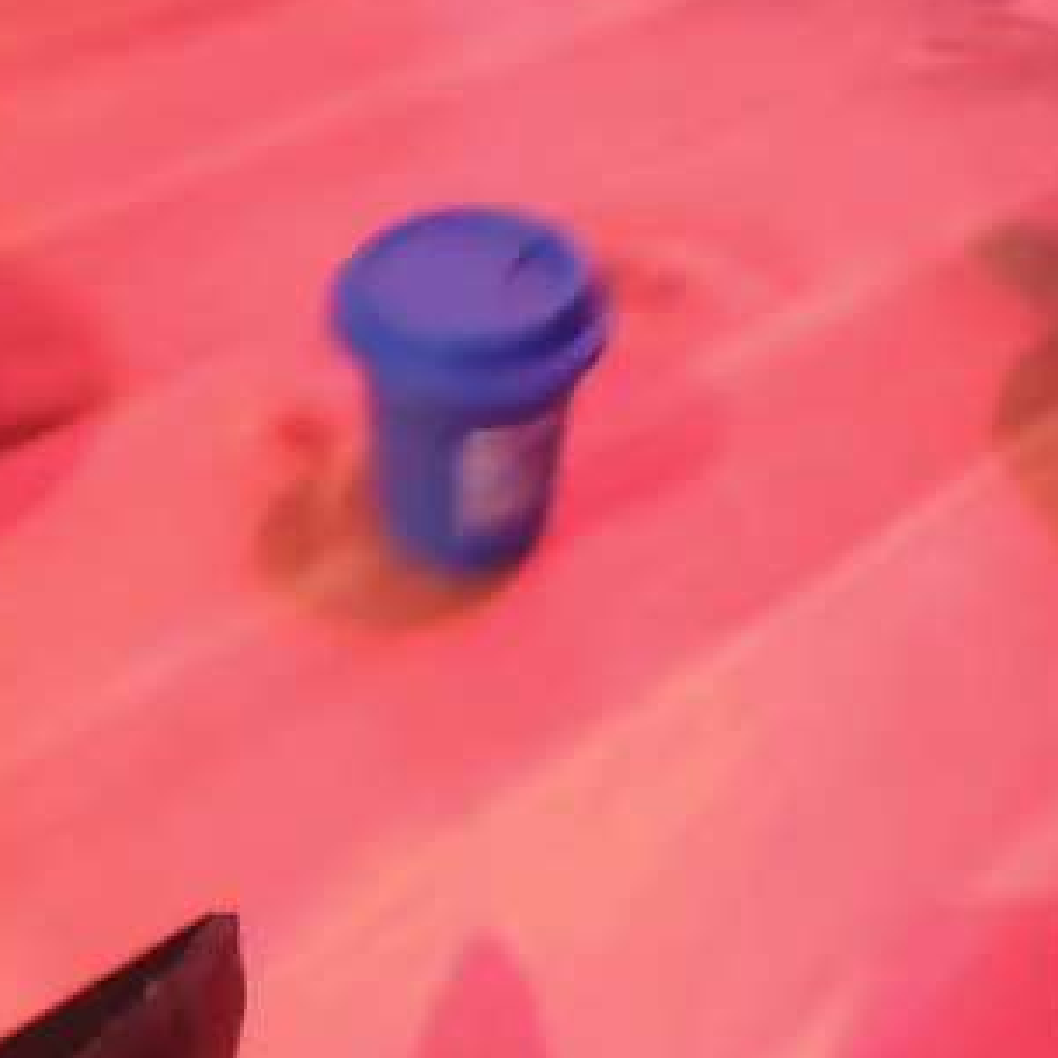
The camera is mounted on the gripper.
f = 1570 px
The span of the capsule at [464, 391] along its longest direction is 1.9 inches.
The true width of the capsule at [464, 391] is 1.1 inches.
